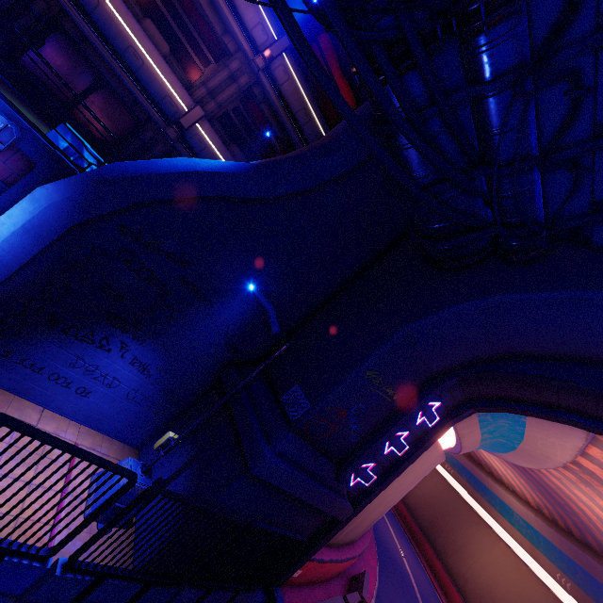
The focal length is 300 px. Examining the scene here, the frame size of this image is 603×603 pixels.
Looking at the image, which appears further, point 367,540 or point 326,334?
point 367,540

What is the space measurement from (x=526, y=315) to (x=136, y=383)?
10142mm

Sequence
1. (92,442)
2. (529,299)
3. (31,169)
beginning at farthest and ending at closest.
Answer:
1. (92,442)
2. (31,169)
3. (529,299)

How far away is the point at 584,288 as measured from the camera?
5.95 meters

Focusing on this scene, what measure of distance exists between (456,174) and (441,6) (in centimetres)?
252

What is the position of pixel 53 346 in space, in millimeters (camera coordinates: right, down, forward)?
(-5957, 1074, 7234)

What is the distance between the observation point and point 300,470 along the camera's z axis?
24.3 ft

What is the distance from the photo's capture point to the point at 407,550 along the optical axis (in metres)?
29.7

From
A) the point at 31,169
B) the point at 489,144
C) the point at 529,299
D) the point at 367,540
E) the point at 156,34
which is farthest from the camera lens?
the point at 367,540

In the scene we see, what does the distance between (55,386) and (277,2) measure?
921cm

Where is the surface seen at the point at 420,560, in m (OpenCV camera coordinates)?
(12.32, 26.73, 31.16)

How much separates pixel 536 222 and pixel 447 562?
39.5 meters

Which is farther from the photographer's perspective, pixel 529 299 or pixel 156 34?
pixel 156 34

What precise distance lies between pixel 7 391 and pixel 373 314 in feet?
30.7

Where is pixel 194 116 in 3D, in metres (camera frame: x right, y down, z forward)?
(-4.29, -7.43, 12.10)

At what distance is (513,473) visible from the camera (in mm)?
26047

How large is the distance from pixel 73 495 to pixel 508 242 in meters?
11.4

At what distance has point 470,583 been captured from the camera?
28.3 meters

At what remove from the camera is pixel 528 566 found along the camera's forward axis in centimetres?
2609

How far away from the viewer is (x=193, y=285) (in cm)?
803

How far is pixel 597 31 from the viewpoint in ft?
13.6

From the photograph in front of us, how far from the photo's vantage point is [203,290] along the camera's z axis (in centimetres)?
819

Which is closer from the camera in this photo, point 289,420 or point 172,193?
point 172,193
